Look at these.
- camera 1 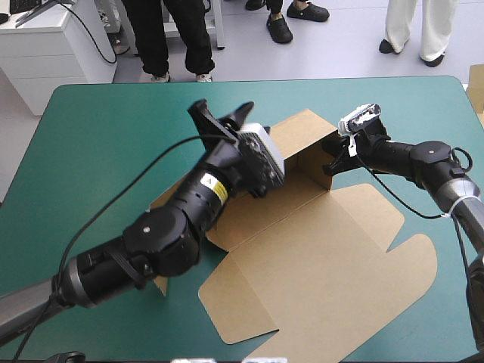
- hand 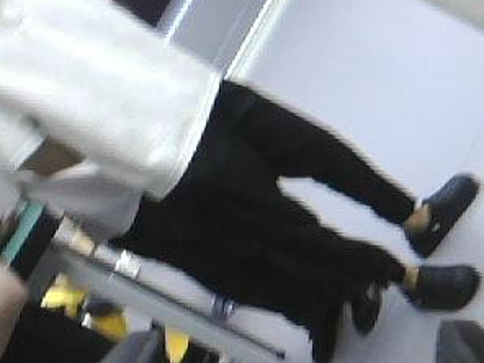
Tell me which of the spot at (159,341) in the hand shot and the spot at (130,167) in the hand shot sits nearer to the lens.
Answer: spot at (159,341) in the hand shot
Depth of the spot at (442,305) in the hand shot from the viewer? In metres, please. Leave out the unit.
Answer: 1.83
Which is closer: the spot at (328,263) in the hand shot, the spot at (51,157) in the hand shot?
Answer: spot at (51,157) in the hand shot
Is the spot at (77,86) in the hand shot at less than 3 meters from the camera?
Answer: Yep
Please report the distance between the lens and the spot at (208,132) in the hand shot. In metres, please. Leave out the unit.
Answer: 1.65
